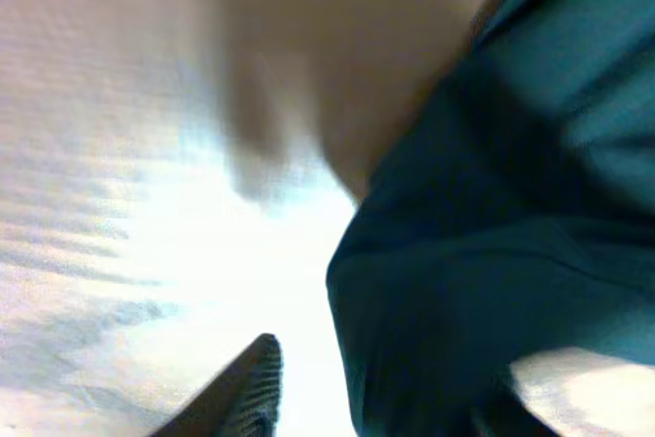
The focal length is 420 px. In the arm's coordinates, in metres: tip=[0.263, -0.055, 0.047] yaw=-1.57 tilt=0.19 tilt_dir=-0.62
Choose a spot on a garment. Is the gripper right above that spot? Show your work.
Garment: at (554, 230)
Where the gripper would land: (327, 251)
Offset right in the image ≈ 0.082 m
Offset up in the image ≈ 0.007 m
Image right, in the arm's axes = (cos(yaw), sin(yaw)) = (cos(-1.57), sin(-1.57)) = (0.001, -1.000)
Image up, in the arm's axes = (-sin(yaw), cos(yaw)) = (1.000, 0.001)
Move = offset right × image right + offset up × image up = 0.082 × (0.001, -1.000) + 0.007 × (1.000, 0.001) = (0.007, -0.082) m
Goal = tip + move = (0.263, -0.055) + (0.007, -0.082) = (0.270, -0.137) m
Length of the move = √(0.007² + (-0.082)²) = 0.082 m
Lined up (within 0.02 m)? 0.082 ≥ 0.02, so no
